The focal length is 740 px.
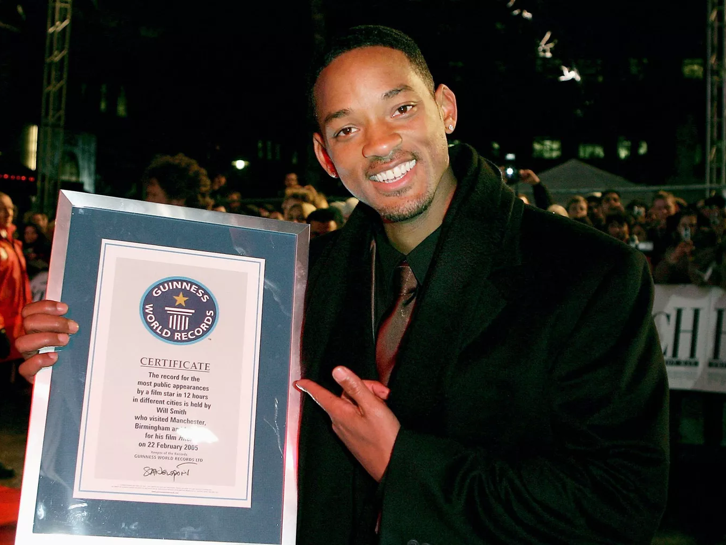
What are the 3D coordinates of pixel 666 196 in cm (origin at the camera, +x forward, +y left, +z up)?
(880, -363, 91)

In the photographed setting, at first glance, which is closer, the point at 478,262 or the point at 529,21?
the point at 478,262

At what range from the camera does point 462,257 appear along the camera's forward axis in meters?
1.92

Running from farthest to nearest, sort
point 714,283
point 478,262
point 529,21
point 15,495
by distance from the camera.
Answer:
point 529,21
point 714,283
point 15,495
point 478,262

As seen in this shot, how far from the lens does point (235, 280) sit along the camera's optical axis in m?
1.88

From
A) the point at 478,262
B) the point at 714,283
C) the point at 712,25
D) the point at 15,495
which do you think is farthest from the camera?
the point at 712,25

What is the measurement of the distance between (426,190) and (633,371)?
783mm

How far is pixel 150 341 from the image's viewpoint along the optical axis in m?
1.79

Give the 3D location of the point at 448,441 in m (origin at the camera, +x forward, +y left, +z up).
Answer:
(1.70, -0.20, -0.39)

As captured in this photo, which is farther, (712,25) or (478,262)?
(712,25)

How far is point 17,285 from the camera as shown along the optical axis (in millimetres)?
6523

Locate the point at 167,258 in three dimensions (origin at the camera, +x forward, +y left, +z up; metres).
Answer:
(1.85, 0.49, 0.03)

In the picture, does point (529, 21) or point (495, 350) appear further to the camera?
point (529, 21)

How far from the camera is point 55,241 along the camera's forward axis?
5.74 feet

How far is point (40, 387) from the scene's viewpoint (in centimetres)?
169

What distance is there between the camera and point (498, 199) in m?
2.03

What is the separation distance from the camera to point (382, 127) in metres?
2.08

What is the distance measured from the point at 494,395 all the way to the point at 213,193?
518 inches

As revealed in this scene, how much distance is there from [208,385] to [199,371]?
0.04m

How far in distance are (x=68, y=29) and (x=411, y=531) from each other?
52.3 feet

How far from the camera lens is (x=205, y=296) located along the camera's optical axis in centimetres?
185

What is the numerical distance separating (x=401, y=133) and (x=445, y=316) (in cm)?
56

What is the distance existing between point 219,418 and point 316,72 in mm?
1064
